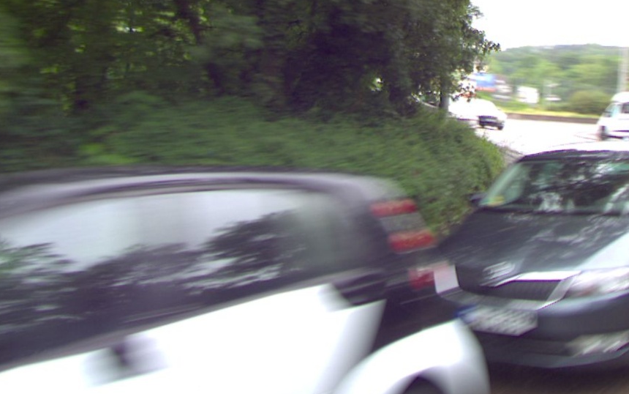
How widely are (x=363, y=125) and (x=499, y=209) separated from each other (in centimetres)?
574

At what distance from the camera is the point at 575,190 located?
658cm

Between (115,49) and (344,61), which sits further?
(115,49)

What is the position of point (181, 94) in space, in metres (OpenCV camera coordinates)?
(-2.06, -1.55, 11.36)

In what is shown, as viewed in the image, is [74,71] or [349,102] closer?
[74,71]

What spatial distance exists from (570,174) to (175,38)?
7183 millimetres

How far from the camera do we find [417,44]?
1227 centimetres

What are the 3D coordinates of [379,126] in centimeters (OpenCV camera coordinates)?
(103, -107, 1127)

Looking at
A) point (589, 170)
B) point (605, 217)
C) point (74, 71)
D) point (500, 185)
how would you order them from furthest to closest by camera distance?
point (74, 71) → point (589, 170) → point (500, 185) → point (605, 217)

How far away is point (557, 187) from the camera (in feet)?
21.8

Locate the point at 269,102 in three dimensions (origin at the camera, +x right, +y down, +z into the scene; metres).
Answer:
(-0.68, -1.39, 11.02)

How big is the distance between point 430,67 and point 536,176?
597 centimetres

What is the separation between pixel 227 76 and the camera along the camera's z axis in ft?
43.2

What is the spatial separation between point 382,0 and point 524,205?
17.5 feet

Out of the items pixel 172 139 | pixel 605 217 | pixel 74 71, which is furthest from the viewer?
pixel 74 71

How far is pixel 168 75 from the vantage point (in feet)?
36.6

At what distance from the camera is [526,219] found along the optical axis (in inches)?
207

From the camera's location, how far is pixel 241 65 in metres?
11.1

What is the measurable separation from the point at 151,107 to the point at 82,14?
2.47m

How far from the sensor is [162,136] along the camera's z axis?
8577 mm

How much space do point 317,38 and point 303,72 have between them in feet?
3.14

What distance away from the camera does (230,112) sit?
9696 mm

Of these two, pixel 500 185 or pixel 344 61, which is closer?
pixel 500 185
